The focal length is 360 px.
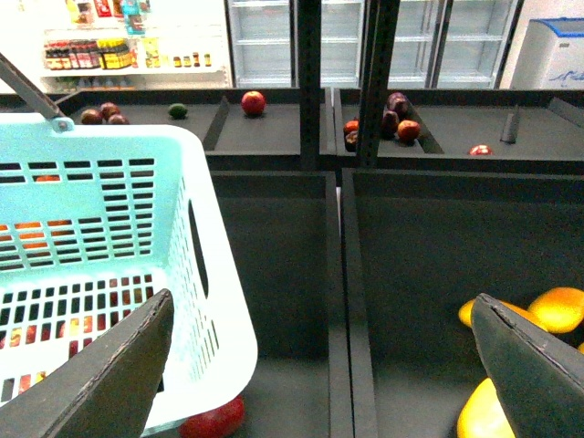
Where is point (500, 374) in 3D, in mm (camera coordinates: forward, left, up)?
(89, -52, -37)

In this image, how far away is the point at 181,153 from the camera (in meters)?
0.36

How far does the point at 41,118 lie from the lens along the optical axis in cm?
32.1

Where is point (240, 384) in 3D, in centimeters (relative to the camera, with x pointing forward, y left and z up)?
(21.3, 3.1, -9.5)

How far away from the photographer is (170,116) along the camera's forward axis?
1391 millimetres

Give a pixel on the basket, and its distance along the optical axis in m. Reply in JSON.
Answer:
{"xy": [110, 229], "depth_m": 0.405}

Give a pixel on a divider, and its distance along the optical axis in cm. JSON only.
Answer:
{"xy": [339, 302], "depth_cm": 55.2}

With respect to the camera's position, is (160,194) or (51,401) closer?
(51,401)

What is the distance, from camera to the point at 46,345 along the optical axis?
15.06 inches

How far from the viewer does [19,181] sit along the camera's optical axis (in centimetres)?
35.4

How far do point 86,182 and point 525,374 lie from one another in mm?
389

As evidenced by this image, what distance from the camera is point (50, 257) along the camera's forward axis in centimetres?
40.3

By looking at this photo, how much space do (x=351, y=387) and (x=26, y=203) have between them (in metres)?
0.41

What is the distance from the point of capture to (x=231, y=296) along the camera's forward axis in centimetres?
25.4

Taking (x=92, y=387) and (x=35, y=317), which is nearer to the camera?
(x=92, y=387)

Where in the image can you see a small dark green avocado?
(178, 109)

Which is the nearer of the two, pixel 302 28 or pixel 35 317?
pixel 35 317

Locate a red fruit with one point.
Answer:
(212, 422)

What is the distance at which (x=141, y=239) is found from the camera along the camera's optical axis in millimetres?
425

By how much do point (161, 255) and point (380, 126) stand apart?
62.2cm

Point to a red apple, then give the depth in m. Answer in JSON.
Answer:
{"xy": [253, 102], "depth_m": 1.375}

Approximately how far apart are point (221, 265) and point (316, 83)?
664 mm
